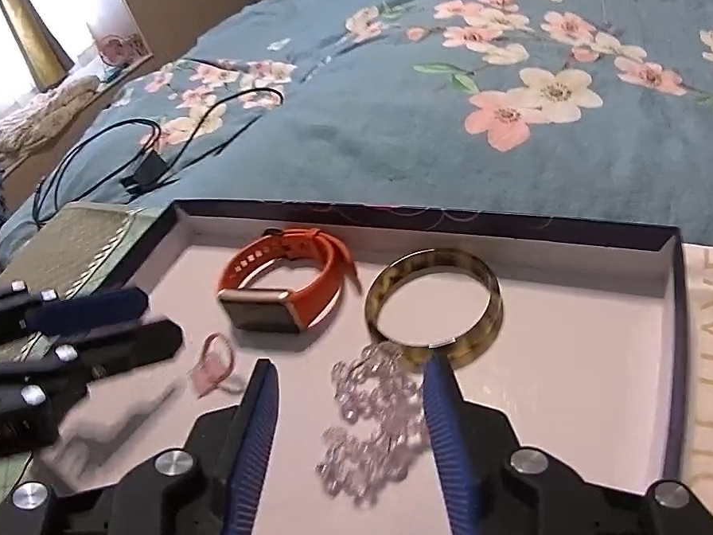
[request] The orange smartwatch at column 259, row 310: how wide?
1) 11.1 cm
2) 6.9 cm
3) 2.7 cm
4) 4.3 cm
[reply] 2
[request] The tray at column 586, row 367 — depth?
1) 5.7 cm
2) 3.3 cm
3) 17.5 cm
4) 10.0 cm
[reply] 3
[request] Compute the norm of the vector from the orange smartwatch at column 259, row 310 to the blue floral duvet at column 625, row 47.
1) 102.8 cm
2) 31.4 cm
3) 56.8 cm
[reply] 3
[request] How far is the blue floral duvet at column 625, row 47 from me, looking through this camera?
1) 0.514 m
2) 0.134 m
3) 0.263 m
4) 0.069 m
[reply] 1
